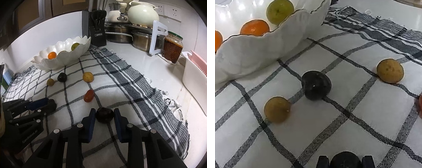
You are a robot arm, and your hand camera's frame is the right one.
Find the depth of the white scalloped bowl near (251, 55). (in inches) 6.8in
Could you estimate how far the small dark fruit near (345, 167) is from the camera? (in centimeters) 10.8cm
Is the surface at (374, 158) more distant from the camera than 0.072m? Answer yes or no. yes
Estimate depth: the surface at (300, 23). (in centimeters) 18.1cm
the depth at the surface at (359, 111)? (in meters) 0.157m
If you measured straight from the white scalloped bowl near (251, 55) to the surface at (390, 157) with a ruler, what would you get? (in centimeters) 15.3cm
